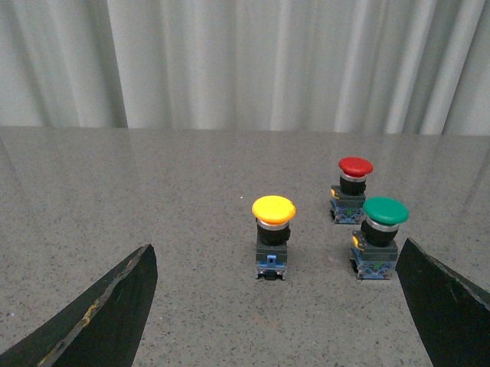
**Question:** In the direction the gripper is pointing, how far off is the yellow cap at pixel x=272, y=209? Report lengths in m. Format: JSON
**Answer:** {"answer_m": 0.148}

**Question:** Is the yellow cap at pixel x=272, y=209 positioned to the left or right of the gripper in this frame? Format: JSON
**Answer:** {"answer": "right"}

